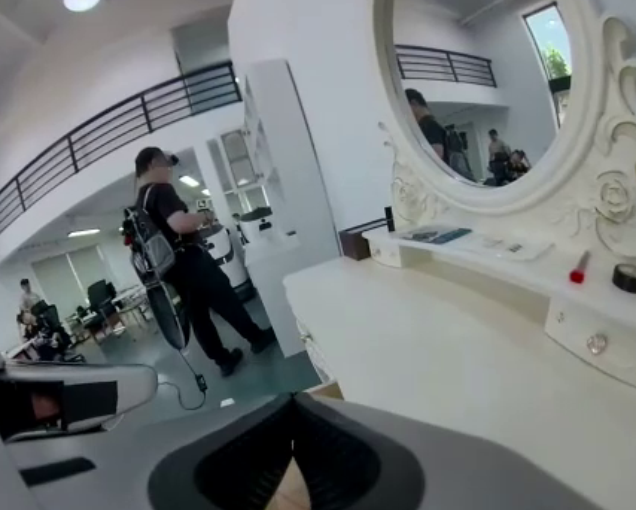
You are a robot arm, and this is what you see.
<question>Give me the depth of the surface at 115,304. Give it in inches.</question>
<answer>107.6</answer>
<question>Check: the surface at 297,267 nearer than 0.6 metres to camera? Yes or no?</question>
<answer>No</answer>
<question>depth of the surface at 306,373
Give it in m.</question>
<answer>1.274</answer>
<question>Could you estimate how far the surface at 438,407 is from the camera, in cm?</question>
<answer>20.8</answer>
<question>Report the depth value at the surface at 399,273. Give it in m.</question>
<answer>0.581</answer>
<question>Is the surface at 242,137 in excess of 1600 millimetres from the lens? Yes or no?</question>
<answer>Yes</answer>
